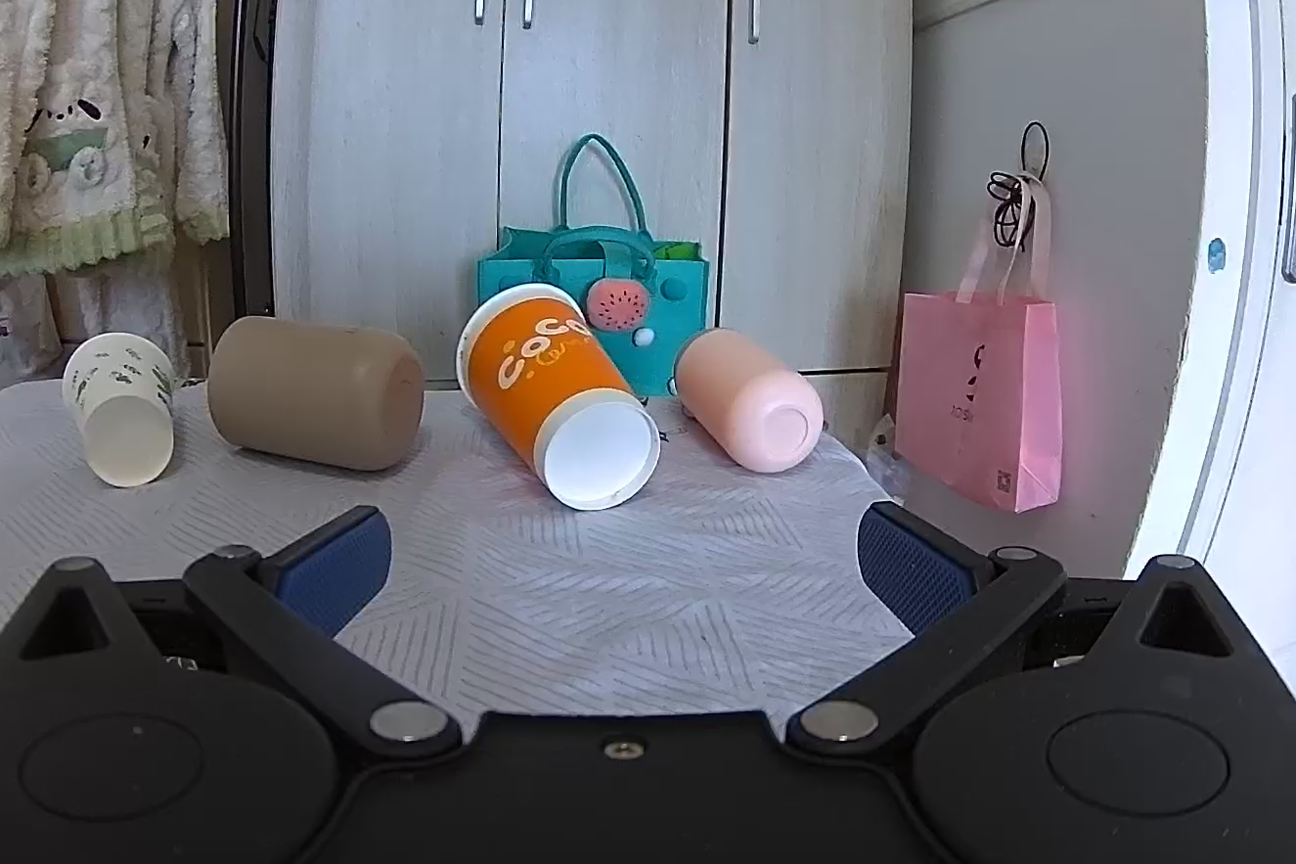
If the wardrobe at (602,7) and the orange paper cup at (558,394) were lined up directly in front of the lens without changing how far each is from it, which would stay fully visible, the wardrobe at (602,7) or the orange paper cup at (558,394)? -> The orange paper cup.
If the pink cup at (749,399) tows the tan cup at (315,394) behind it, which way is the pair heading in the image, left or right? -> Right.
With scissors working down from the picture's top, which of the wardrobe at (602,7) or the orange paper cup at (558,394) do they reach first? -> The wardrobe.
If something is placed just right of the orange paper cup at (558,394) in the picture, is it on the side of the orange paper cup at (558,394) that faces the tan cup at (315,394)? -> No.
